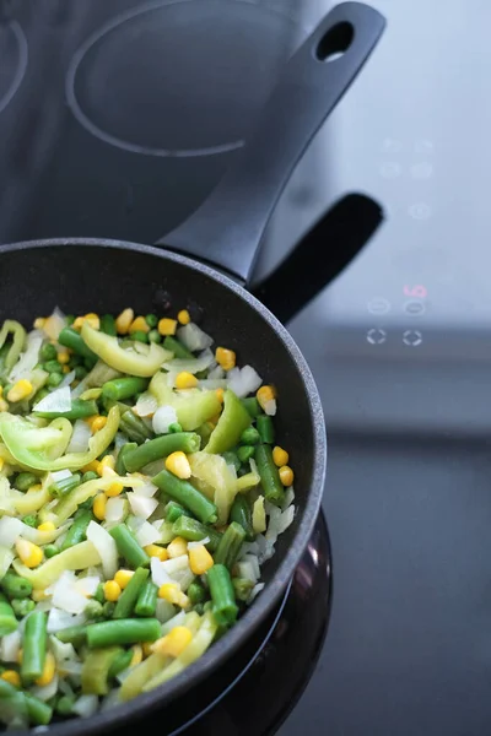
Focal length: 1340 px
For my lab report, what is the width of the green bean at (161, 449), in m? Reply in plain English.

The width of the green bean at (161, 449) is 0.010 metres.

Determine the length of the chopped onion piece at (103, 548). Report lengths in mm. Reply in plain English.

A ruler laid along the chopped onion piece at (103, 548) would read about 27 millimetres.

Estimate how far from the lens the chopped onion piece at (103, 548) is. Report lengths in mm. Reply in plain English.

In camera coordinates, the chopped onion piece at (103, 548) has a depth of 620 millimetres.

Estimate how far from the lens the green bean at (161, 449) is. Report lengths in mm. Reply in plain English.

The distance from the camera to the green bean at (161, 449) is 652 millimetres.

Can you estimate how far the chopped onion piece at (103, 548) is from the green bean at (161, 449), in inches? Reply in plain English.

The distance from the green bean at (161, 449) to the chopped onion piece at (103, 548) is 2.4 inches.

